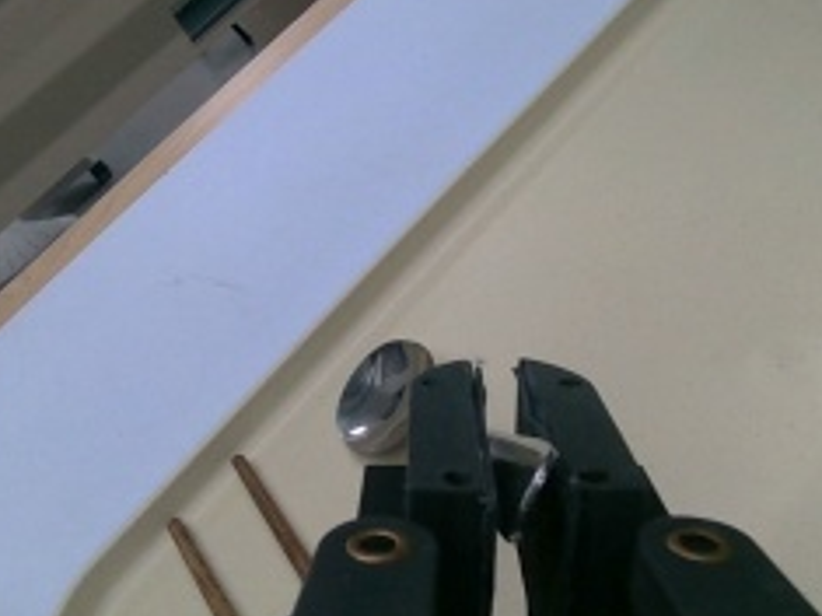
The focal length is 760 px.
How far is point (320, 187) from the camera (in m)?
0.33
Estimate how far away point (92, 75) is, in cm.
129.9
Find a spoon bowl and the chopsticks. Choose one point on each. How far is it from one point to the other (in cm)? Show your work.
Spoon bowl: at (383, 393), depth: about 22.2 cm
Chopsticks: at (211, 582), depth: about 21.4 cm
Difference across the image: about 7.2 cm
Depth difference = 22.2 - 21.4 = 0.8 cm
Straight-line distance = sqrt(difference across the image^2 + depth difference^2) = sqrt(7.2^2 + 0.8^2) = 7.2 cm
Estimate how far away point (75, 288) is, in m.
0.38
